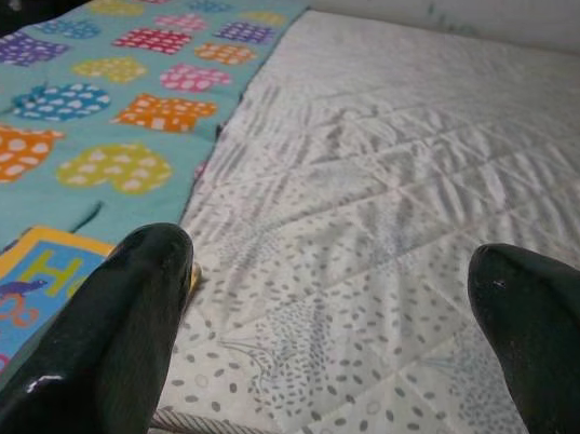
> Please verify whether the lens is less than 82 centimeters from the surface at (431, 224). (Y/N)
Y.
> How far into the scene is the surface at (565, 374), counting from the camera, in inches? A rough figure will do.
3 inches.
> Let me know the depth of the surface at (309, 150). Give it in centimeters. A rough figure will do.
62 centimeters.
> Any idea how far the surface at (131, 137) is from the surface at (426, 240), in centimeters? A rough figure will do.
39 centimeters.
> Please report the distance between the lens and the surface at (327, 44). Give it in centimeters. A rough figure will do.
105 centimeters.
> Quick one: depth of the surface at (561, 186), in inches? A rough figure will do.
24 inches.
